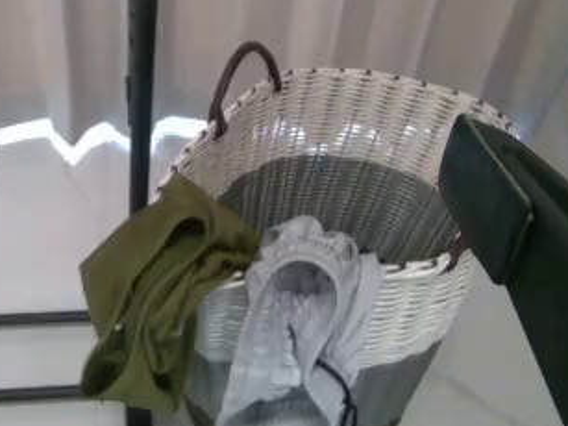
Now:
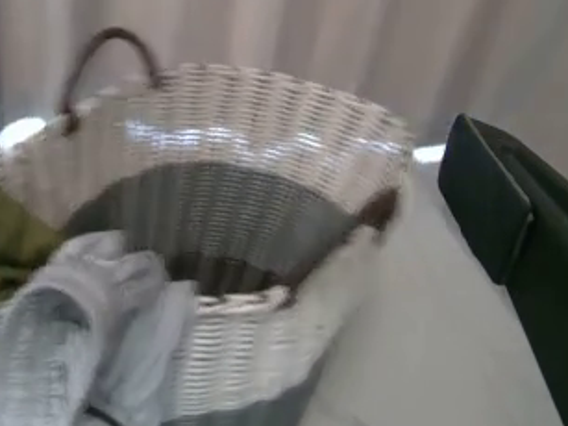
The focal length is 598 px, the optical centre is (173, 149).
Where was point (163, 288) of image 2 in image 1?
[358, 259]
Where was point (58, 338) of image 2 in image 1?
[287, 303]
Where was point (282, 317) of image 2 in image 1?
[442, 280]
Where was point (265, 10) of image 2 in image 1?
[324, 10]
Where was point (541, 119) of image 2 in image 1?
out of view
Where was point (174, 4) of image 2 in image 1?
[240, 9]
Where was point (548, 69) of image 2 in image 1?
out of view
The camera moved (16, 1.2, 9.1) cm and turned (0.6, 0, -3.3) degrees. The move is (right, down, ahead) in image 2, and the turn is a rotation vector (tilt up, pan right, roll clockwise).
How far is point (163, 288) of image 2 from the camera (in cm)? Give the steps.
In image 1: (358, 259)
Lens distortion: small
Without the rotation = (358, 259) rotated by (-0.6, 0, 3.3) degrees = (352, 276)
Shift in x = 352 - 163 = 189 px
Pixels from centre = 352 - 173 = 179 px
Depth = (focal length · move right - pixels from centre · move ahead) / shift = (598 · 16 - 179 · 9.1) / 189 = (9568 - 1628.9) / 189 = 7939.1 / 189 = 42.0 cm
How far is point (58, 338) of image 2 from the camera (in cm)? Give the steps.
In image 1: (287, 303)
Lens distortion: small
Without the rotation = (287, 303) rotated by (-0.6, 0, 3.3) degrees = (278, 316)
Shift in x = 278 - 58 = 220 px
Pixels from centre = 278 - 173 = 105 px
Depth = (focal length · move right - pixels from centre · move ahead) / shift = (598 · 16 - 105 · 9.1) / 220 = (9568 - 955.5) / 220 = 8612.5 / 220 = 39.1 cm
